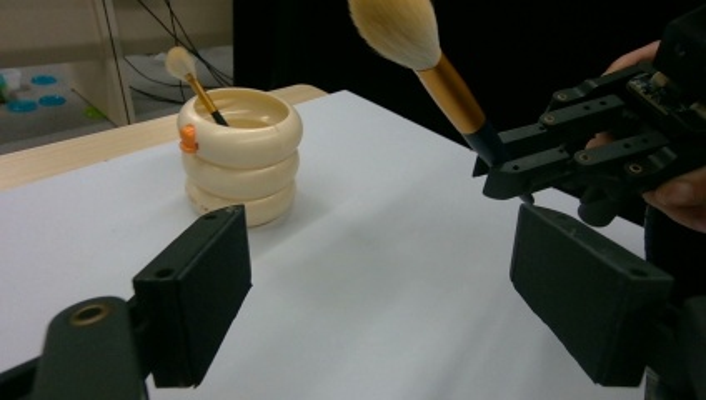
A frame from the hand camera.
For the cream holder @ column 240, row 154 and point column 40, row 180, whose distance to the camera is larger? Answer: Point column 40, row 180.
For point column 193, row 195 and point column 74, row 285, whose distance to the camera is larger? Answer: Point column 193, row 195.
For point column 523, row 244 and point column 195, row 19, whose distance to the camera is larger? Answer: Point column 195, row 19.
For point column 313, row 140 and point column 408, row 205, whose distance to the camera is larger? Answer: Point column 313, row 140.
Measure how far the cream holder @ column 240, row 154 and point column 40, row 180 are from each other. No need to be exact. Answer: 212 mm.
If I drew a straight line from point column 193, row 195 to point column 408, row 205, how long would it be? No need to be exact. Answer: 220 mm.
